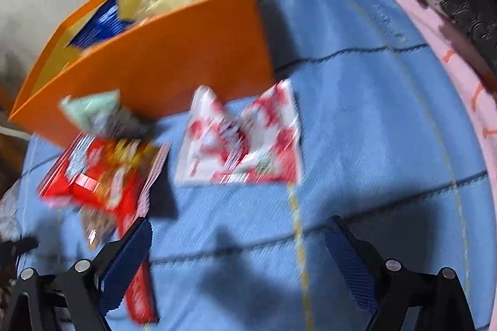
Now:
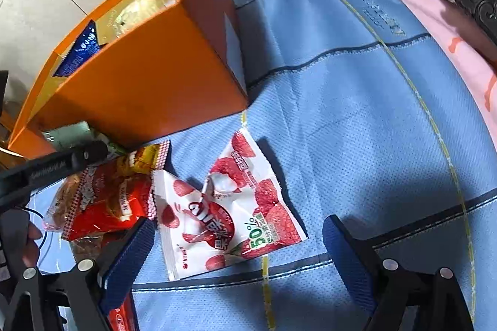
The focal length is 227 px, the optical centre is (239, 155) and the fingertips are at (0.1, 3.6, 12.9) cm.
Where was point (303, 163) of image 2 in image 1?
[327, 136]
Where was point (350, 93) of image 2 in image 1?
[363, 86]
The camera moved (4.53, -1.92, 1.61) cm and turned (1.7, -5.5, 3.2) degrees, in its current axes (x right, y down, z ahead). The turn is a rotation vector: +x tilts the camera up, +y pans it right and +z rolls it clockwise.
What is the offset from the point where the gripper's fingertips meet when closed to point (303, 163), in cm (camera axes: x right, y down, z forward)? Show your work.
In image 1: (327, 136)
Lens distortion: too large to triangulate
Estimated depth ≈ 16.0 cm
Right of the camera = (x - centre x) · depth / focal length = (303 - 239) · 16.0 / 227 = 4.5 cm
Down from the camera = (y - centre y) · depth / focal length = (163 - 155) · 16.0 / 227 = 0.6 cm
From the fingertips = (right, down, depth) - fingertips = (4.5, 0.6, 16.0) - (0.1, 3.6, 12.9) = (4.4, -3.0, 3.1) cm
Is that point where the fingertips would close? no
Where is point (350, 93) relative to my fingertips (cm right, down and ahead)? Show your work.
In image 1: (363, 86)
Lens distortion: too large to triangulate
Estimated depth ≈ 16.5 cm
Right of the camera ≈ 9.1 cm
Down from the camera ≈ -5.1 cm
From the fingertips = (right, down, depth) - fingertips = (9.1, -5.1, 16.5) - (0.1, 3.6, 12.9) = (9.0, -8.7, 3.6) cm
Is that point where the fingertips would close? no
